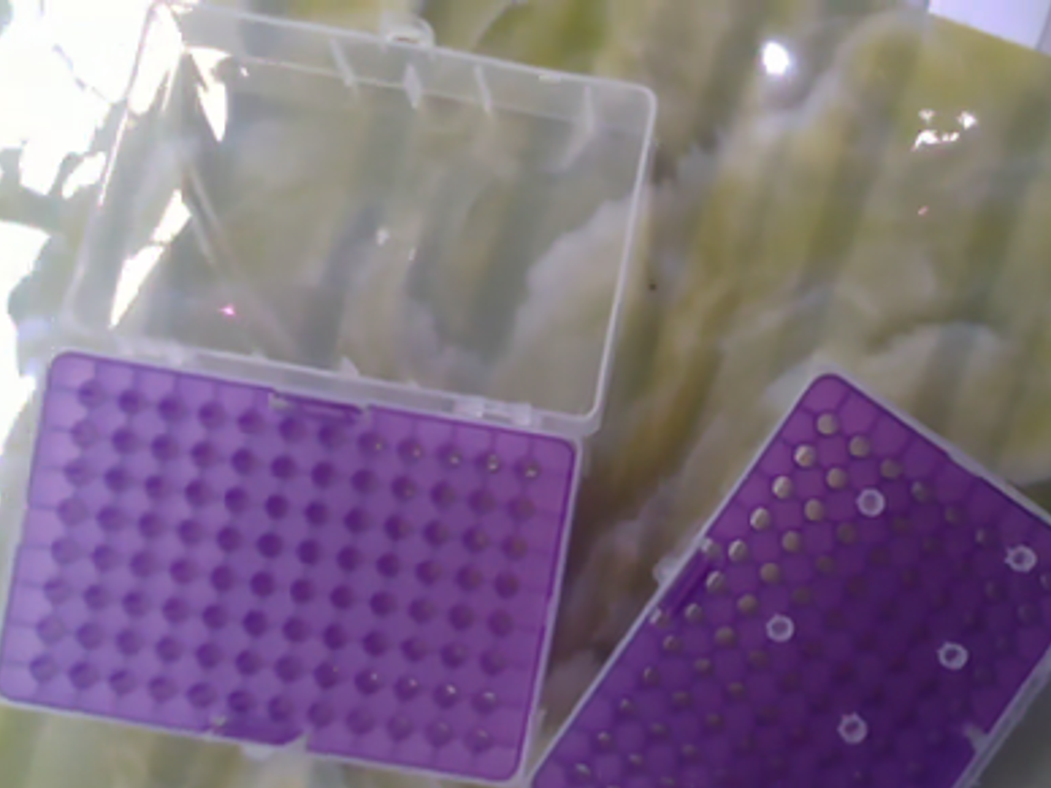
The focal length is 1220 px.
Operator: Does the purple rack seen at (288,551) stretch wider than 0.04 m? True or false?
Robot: True.
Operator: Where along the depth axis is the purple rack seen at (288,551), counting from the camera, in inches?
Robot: Maybe 10.8 in.
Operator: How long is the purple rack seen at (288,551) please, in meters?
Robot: It's about 0.118 m long.
